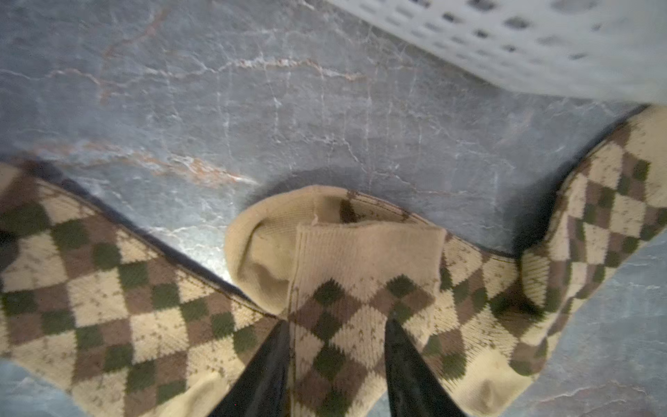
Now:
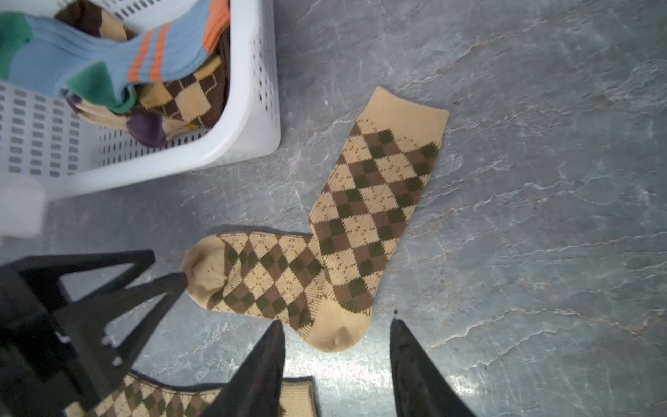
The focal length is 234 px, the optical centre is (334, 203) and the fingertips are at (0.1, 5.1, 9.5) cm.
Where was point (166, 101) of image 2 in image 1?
out of view
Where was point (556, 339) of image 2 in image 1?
[623, 406]
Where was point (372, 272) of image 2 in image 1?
[555, 332]
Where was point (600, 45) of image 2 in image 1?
out of view
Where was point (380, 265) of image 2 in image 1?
[561, 324]
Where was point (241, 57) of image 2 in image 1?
out of view
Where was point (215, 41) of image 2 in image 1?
out of view
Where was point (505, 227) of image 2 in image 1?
[651, 315]
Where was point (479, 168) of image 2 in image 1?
out of view
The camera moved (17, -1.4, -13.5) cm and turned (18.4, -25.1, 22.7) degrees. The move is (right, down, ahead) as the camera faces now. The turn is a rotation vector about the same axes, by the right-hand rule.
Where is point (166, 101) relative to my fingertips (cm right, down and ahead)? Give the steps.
Match in image 1: out of view, so can't triangulate
Estimated depth ~ 23.1 cm
Right of the camera ~ -16.7 cm
Down from the camera ~ -9.3 cm
From the fingertips = (right, down, depth) - fingertips = (-16.7, -9.3, 23.1) - (0.1, 5.1, 9.5) = (-16.8, -14.4, 13.6) cm
Between the fingers? no
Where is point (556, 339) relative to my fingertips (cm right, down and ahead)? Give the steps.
Match in image 1: (623, 406)
Lens distortion: small
Corrected for the turn = (623, 406) rotated by (-18.4, 25.1, -22.7) degrees = (4365, 1205)
Parallax in x = 4365 - 556 = 3809 px
Pixels from centre = 4365 - 334 = 4031 px
Depth = (focal length * move right - pixels from centre * move ahead) / parallax = (234 * 17 - 4031 * (-13.5)) / 3809 = (3978 - (-54418.5)) / 3809 = 58396.5 / 3809 = 15.3 cm
Right of the camera ~ 14.5 cm
Down from the camera ~ 8.4 cm
From the fingertips = (right, down, depth) - fingertips = (14.5, 8.4, 15.3) - (0.1, 5.1, 9.5) = (14.4, 3.3, 5.8) cm
Between the fingers? no
